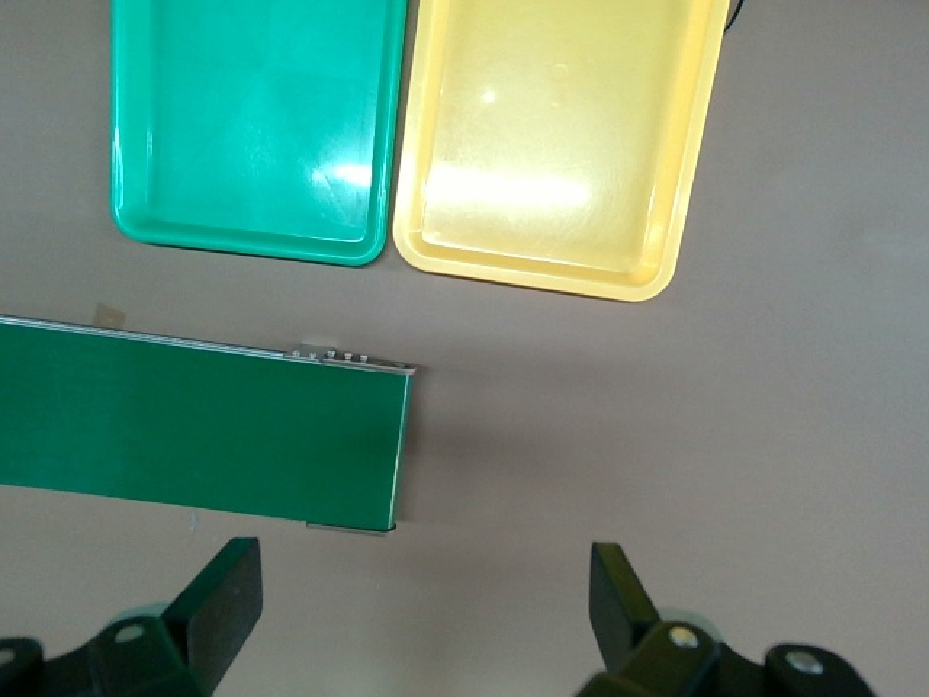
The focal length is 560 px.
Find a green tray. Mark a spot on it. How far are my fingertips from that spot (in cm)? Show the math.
Where the fingertips would meet: at (431, 555), depth ~ 16.4 cm
Green tray: at (256, 105), depth ~ 52.0 cm
Forward = object depth - fingertip depth = 52.0 - 16.4 = 35.6 cm
Right of the fingertips ~ -18.7 cm
Down from the fingertips ~ -28.9 cm
Straight-line distance = sqrt(forward**2 + right**2 + down**2) = sqrt(35.6**2 + (-18.7)**2 + (-28.9)**2) = 49.5 cm
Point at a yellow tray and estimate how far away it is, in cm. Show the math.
Location: (556, 112)
Edges: (407, 115), (696, 153)
Size in the image = sqrt((696 - 407)**2 + (153 - 115)**2) = 291 px
True size ~ 26.4 cm
Depth = focal length * true size / size in the image = 560 * 26.4 / 291 = 50.8 cm
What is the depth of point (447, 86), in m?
0.518
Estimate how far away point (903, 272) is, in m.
0.553
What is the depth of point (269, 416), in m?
0.497
